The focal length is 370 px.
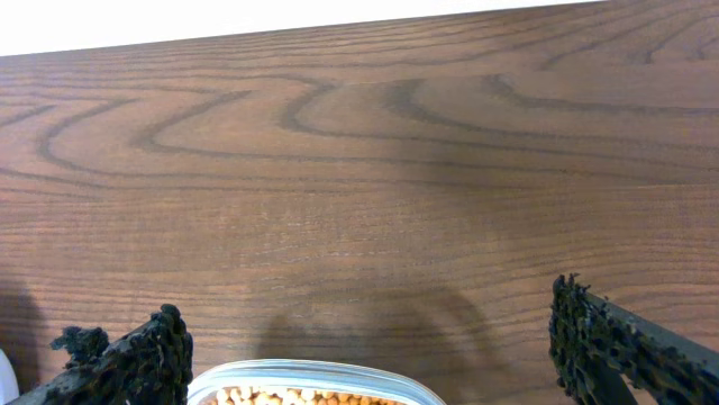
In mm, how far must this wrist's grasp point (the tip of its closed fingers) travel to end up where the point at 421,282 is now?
173

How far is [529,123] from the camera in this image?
0.949 ft

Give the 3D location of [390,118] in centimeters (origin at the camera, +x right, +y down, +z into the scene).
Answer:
(2.8, -6.8, 30.3)

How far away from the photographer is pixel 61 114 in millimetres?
345

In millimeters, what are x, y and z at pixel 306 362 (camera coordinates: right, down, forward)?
(-26, 86, 192)

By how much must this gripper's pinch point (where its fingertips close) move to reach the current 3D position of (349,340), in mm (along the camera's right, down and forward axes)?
(-4, 63, 160)

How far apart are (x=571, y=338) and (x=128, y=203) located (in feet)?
1.09

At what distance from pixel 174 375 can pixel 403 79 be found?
0.918 feet

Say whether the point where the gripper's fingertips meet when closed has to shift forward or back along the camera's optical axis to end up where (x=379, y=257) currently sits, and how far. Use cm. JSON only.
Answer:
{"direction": "forward", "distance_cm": 17.4}

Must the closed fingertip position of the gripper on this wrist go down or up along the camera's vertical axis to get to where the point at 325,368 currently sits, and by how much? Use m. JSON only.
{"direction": "down", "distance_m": 0.052}

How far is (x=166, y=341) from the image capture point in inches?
3.46

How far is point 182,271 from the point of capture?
0.28 m

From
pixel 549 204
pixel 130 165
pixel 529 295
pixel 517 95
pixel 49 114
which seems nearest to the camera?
pixel 529 295

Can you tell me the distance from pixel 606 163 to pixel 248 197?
0.28m

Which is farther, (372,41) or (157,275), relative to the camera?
(372,41)

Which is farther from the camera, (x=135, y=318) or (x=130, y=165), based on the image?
(x=130, y=165)

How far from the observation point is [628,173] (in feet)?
0.88

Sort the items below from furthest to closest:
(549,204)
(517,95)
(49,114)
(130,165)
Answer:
1. (49,114)
2. (130,165)
3. (517,95)
4. (549,204)

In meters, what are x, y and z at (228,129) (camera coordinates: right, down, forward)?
(-0.111, -0.061, 0.316)

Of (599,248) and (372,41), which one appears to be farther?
(372,41)

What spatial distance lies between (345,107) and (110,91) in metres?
0.23

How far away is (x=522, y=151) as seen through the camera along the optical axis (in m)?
0.28

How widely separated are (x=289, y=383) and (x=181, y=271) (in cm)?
14.6

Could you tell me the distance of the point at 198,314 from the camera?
0.27 metres

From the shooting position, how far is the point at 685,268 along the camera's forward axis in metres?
0.24

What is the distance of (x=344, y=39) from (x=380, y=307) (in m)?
0.23

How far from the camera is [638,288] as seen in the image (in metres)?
0.24
